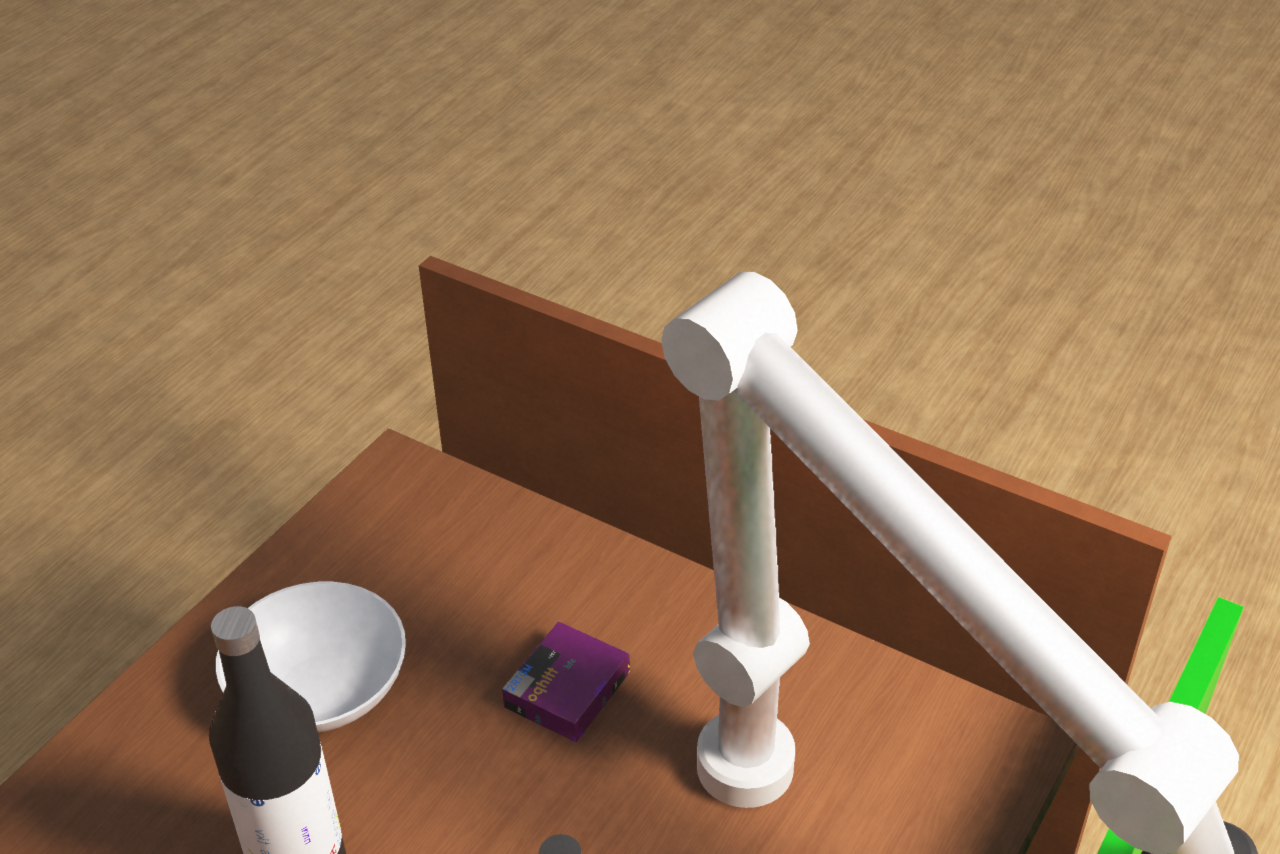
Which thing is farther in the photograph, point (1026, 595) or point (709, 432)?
point (709, 432)

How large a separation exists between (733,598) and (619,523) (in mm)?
541

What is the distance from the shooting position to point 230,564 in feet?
7.910

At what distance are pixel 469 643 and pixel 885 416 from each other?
1.303 metres

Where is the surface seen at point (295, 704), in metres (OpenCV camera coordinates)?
(-0.248, 0.200, 1.167)

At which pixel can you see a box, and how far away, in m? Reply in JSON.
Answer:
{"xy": [566, 681], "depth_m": 1.412}

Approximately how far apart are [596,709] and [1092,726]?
540mm

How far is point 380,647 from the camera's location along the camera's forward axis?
1.455 meters

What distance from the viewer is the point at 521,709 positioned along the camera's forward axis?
4.629ft

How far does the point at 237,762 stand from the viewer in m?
1.153

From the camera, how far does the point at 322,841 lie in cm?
124.1

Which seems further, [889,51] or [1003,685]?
[889,51]

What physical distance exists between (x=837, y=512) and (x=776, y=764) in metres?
0.296

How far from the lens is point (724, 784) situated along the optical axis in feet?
4.354

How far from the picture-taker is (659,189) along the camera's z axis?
3.137m

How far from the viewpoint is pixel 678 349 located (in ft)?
3.527

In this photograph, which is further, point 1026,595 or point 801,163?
point 801,163

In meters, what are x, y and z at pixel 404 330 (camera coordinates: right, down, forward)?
(-0.410, -0.168, 2.821)
